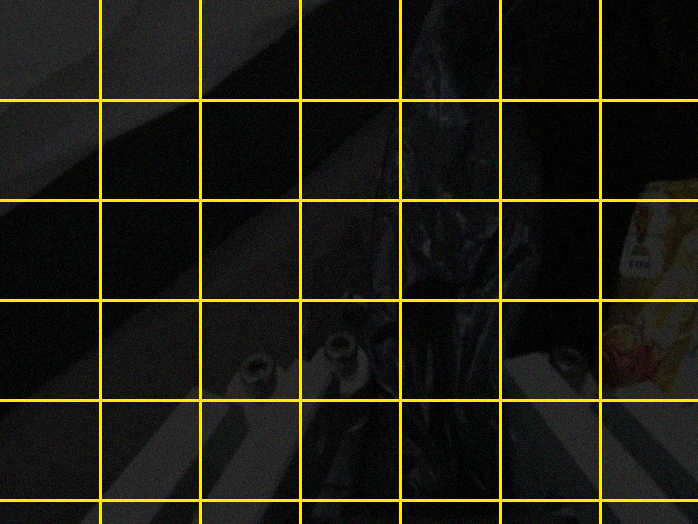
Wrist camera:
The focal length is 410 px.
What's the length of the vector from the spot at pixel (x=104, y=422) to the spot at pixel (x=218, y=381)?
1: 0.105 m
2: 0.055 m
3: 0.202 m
1
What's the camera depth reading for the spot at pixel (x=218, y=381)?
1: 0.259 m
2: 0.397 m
2
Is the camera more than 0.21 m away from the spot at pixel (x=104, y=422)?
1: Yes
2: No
1
